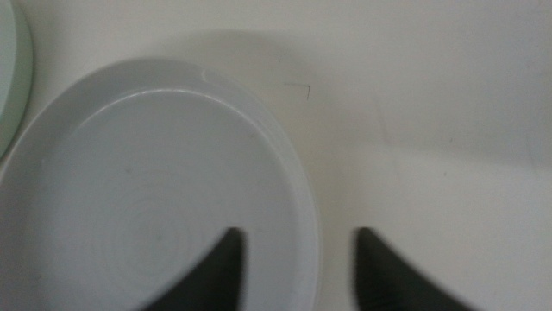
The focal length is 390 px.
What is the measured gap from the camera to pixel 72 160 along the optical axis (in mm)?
225

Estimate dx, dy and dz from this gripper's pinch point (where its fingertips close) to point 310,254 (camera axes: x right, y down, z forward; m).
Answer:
(0.009, 0.013, 0.057)

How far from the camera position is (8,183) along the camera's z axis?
216 mm

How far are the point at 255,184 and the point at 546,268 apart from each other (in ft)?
0.416

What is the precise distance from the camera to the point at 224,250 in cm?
9.9

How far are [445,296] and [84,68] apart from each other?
0.232 metres

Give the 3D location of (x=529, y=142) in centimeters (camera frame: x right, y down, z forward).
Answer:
(10.5, -0.5, 16.3)

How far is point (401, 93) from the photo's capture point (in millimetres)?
180

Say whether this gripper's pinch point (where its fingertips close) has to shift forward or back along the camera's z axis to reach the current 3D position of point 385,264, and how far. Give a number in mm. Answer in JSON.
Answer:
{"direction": "back", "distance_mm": 27}

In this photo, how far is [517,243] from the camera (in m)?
0.159

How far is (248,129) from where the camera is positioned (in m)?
0.197

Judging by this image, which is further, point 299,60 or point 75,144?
point 75,144

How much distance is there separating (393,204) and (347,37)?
3.26 inches

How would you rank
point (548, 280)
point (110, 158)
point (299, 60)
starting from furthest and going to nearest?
point (110, 158)
point (299, 60)
point (548, 280)

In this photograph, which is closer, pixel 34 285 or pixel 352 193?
pixel 352 193

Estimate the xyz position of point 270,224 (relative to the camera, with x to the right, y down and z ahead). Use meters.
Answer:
(-0.003, 0.033, 0.185)

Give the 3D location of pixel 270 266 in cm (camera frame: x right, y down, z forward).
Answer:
(-0.3, 5.2, 18.1)

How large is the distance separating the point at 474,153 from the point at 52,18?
0.261m

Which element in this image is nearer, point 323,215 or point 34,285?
point 323,215

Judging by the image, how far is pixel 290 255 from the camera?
0.179 m

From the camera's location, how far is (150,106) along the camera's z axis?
216 mm

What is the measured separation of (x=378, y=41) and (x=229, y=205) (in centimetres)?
10.6

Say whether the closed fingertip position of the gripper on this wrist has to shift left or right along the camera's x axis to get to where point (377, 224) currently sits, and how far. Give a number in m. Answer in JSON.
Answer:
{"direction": "right", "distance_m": 0.039}

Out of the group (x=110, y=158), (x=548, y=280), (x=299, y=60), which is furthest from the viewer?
(x=110, y=158)

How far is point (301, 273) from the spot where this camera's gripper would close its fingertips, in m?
0.061

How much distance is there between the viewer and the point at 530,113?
16.5 cm
